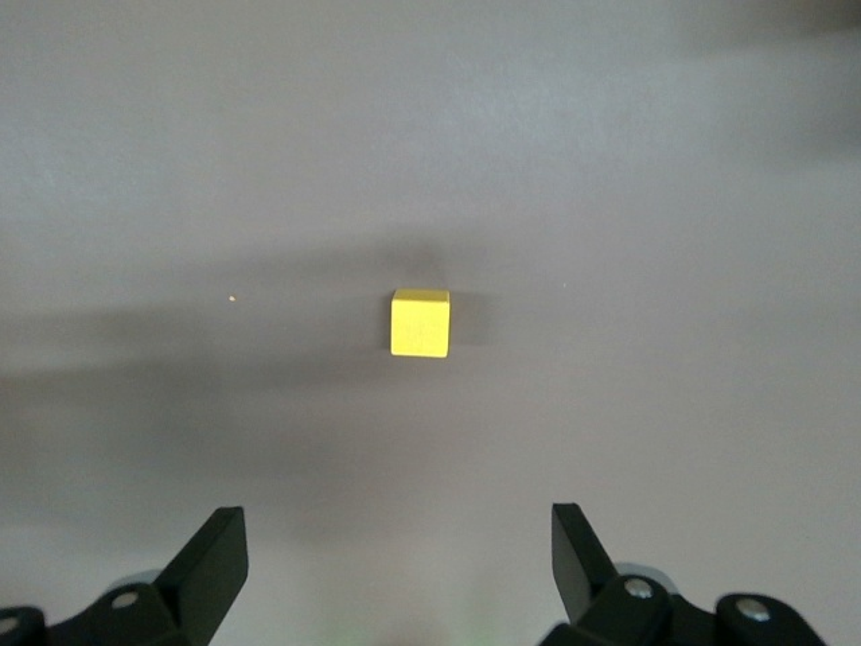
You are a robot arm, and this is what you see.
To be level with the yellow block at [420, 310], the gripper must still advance 29.0 centimeters.
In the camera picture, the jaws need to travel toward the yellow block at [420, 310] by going up.
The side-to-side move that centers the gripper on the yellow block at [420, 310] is 0.2 centimeters right.
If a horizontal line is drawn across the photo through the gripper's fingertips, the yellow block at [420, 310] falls above it.
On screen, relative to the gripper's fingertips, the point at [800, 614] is lower.
